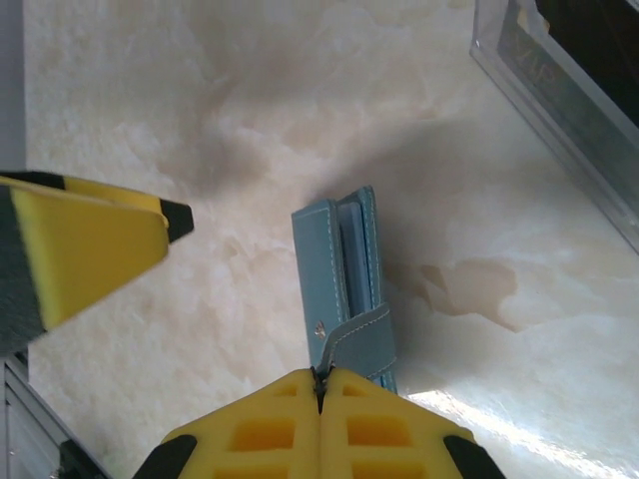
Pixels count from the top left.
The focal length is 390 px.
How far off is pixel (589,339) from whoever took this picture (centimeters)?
Somewhere near 14.1 centimeters.
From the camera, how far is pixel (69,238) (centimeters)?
About 9.8 centimeters.
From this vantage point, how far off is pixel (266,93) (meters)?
Roughly 0.225 meters from the viewpoint.
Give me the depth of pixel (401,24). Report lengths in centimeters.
Roughly 17.4 centimeters from the viewpoint.
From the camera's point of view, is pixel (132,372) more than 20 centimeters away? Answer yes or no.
yes
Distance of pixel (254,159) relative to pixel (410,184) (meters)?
Around 0.101 meters, point to point.
